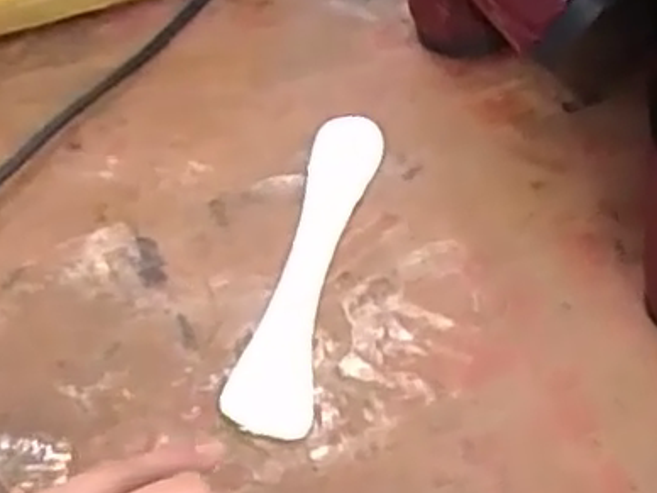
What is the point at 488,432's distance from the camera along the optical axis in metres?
0.375

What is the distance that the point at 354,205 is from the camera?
434mm

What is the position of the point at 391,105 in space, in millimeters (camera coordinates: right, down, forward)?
(29, -63, 461)

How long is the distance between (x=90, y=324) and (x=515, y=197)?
182 mm

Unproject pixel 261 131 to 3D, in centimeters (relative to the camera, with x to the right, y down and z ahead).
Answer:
(-3.0, -5.1, 46.1)

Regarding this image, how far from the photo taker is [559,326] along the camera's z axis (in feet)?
1.307

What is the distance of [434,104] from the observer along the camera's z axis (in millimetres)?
461

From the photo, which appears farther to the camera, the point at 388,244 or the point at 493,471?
the point at 388,244

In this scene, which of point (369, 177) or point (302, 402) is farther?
point (369, 177)

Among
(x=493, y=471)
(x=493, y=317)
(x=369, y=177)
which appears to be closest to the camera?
(x=493, y=471)

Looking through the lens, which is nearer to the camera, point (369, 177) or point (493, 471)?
point (493, 471)

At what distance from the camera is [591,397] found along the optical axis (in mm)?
379

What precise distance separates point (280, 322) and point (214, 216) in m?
0.062

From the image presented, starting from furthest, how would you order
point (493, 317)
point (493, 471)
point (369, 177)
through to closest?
point (369, 177)
point (493, 317)
point (493, 471)

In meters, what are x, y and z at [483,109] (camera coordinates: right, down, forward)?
(0.070, -0.062, 0.458)

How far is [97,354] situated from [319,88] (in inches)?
6.00

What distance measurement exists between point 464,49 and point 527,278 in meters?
0.114

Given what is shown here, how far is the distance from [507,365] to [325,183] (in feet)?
0.365

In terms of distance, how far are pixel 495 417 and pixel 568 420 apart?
27mm

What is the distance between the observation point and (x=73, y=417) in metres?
0.393

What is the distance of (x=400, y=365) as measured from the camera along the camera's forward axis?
39.7 centimetres

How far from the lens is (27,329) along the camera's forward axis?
41.8 cm

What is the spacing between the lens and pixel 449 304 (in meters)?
0.408
